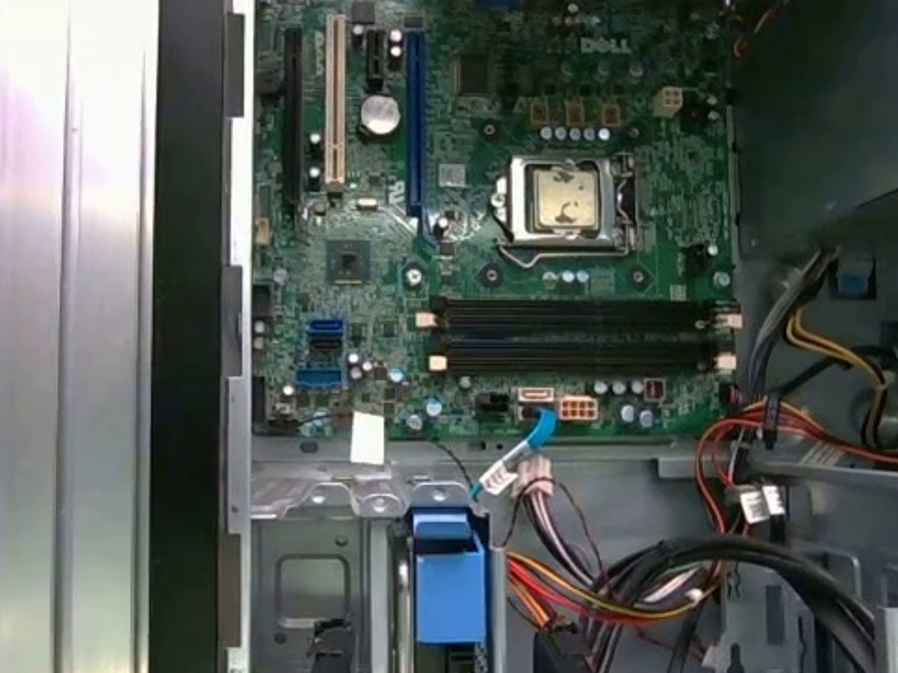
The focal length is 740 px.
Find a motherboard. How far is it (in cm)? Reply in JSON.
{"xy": [496, 196], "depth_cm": 37.2}
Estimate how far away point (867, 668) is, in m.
0.252
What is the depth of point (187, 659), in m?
0.200
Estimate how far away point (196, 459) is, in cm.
20.4
